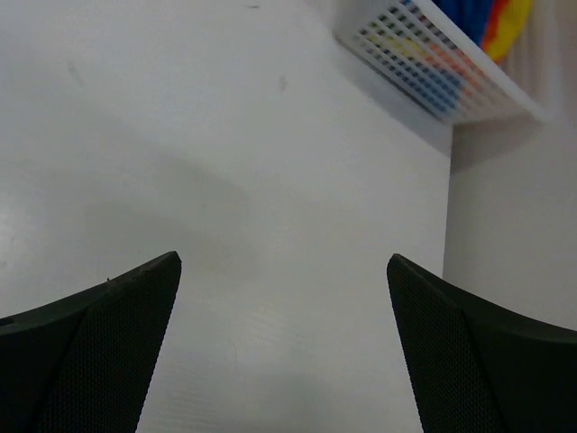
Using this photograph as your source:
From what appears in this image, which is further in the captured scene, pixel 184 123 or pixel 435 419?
pixel 184 123

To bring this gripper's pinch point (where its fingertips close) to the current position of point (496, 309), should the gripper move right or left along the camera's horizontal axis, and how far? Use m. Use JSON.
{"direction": "right", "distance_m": 0.057}

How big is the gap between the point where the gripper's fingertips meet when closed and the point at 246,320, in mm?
120

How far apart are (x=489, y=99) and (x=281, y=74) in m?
0.222

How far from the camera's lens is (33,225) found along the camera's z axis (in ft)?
0.654

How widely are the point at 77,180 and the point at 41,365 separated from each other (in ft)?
0.570

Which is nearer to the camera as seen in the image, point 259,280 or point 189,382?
point 189,382

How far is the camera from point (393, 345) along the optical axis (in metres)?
0.325

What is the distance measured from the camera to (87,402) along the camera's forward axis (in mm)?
85

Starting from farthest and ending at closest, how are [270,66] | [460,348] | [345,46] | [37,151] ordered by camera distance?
[345,46]
[270,66]
[37,151]
[460,348]

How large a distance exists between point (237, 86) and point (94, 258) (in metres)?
0.168

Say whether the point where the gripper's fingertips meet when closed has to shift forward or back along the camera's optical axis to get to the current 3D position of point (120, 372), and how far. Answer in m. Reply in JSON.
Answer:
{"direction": "back", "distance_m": 0.048}

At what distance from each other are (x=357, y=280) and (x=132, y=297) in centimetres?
23.4

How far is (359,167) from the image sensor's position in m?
0.343

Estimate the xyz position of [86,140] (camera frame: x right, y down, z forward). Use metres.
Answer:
(-0.130, -0.047, 0.221)

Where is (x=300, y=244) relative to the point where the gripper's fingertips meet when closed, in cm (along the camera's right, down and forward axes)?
(1.2, 0.4, 14.1)

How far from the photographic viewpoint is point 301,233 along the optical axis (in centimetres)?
29.3

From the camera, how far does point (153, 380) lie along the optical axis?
0.703 ft

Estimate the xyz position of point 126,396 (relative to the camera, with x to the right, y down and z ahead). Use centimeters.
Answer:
(-4.9, 5.3, 10.4)

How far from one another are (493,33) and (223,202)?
369 mm

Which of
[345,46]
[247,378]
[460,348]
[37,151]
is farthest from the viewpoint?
[345,46]

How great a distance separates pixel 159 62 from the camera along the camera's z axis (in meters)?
0.257

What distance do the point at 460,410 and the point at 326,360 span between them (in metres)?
0.212

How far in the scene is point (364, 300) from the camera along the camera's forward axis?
314mm

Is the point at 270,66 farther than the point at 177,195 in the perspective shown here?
Yes

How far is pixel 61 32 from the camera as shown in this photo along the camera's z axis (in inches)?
8.90

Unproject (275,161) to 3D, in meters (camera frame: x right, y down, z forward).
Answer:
(-0.015, -0.044, 0.293)
